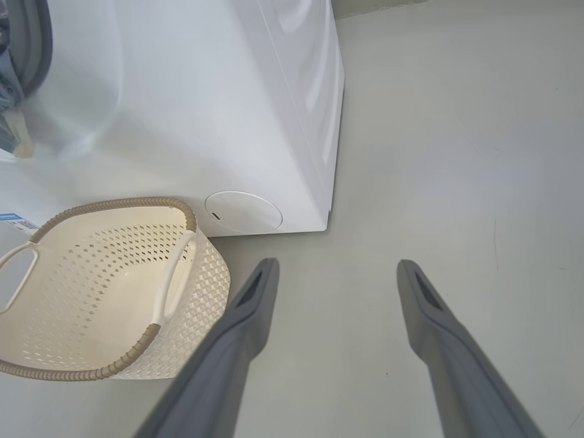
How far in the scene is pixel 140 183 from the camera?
0.413 metres

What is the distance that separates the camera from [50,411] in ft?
1.517

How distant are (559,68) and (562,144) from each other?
0.206m

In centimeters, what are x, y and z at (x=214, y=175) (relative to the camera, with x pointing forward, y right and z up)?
(37.5, -9.3, 5.3)

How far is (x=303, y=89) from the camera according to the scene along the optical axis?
0.348 m

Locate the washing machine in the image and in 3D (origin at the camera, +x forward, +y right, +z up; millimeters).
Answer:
[213, 121], at (302, -76, 95)

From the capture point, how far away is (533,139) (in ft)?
1.386

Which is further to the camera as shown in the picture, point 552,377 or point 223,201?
point 223,201

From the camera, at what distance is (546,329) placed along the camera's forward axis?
28.7 cm

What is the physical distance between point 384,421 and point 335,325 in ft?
0.379

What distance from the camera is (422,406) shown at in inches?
11.62

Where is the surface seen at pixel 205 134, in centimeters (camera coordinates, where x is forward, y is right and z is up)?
(31.9, -8.8, 8.7)

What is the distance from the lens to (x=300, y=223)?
1.450ft

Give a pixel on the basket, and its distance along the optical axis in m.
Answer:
(115,204), 0.443 m

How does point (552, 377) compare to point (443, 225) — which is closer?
point (552, 377)

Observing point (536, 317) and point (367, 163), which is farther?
point (367, 163)

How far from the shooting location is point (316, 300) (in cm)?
40.6

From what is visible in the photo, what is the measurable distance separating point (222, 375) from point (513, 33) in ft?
2.728

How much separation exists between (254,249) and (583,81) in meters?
0.640
